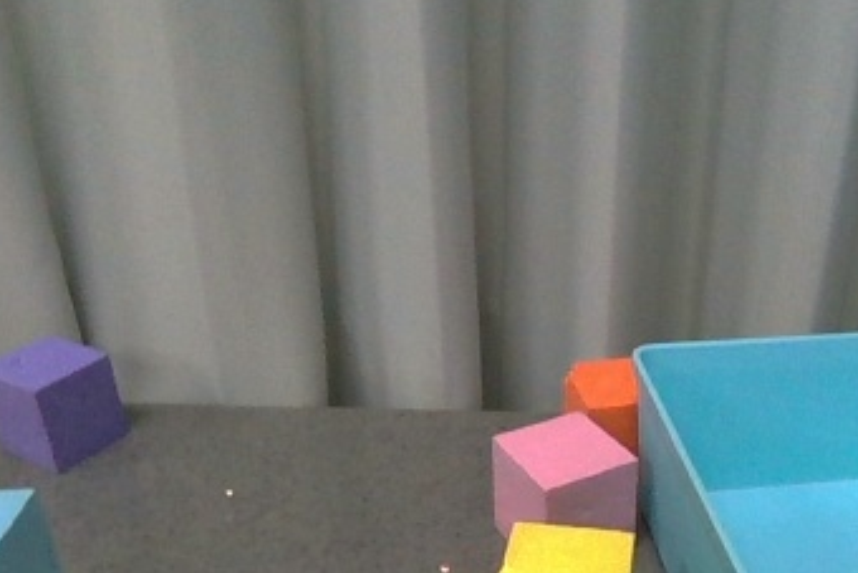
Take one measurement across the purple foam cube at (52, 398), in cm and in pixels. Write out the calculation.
Real size: about 8.1 cm
Endpoints: (31, 345), (77, 460)
Size in pixels = sqrt((77 - 31)^2 + (460 - 345)^2) = 124 px
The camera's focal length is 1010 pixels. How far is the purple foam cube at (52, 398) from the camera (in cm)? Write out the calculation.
Distance = focal length * real size / size in pixels = 1010 * 8.1 / 124 = 66.0 cm
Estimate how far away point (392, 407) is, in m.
0.73
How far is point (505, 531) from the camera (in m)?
0.57
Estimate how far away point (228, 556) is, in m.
0.56
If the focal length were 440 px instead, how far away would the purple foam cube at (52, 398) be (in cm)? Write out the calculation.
Distance = focal length * real size / size in pixels = 440 * 8.1 / 124 = 28.7 cm
